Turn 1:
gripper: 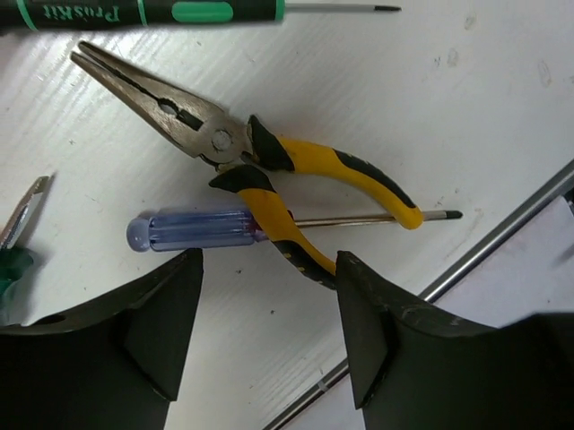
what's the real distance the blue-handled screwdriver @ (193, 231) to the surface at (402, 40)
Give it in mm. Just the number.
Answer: 123
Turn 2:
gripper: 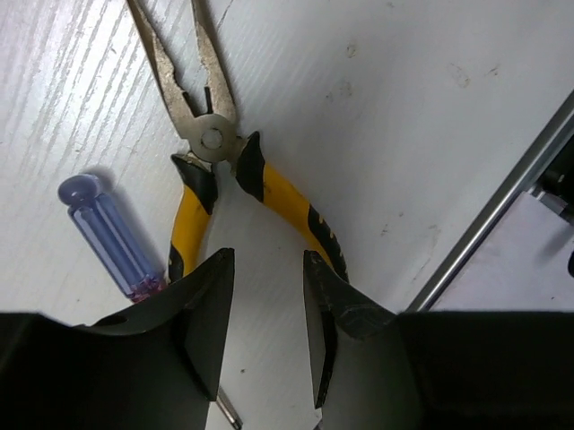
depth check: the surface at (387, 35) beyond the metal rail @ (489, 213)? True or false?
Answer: False
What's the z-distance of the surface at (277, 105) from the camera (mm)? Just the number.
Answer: 146
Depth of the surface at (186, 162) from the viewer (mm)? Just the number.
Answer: 140
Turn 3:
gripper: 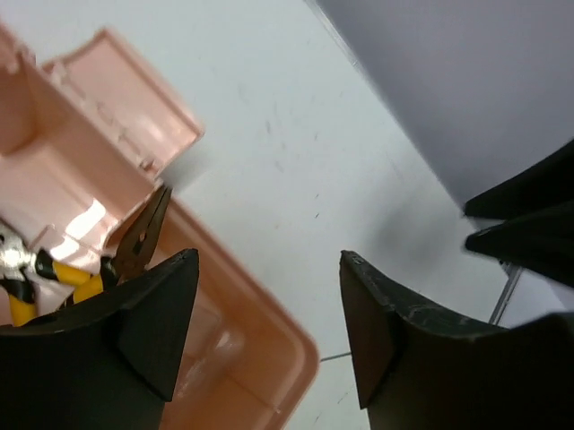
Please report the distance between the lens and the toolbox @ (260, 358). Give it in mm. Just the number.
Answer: 287
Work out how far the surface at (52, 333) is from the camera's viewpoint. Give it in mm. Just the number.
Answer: 58
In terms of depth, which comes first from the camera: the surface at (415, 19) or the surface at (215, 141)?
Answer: surface at (215, 141)
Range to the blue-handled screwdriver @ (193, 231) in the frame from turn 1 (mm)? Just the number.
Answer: 157
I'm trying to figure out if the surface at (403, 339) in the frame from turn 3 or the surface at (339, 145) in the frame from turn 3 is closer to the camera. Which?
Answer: surface at (403, 339) in the frame from turn 3
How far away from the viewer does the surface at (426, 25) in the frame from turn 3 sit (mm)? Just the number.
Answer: 422
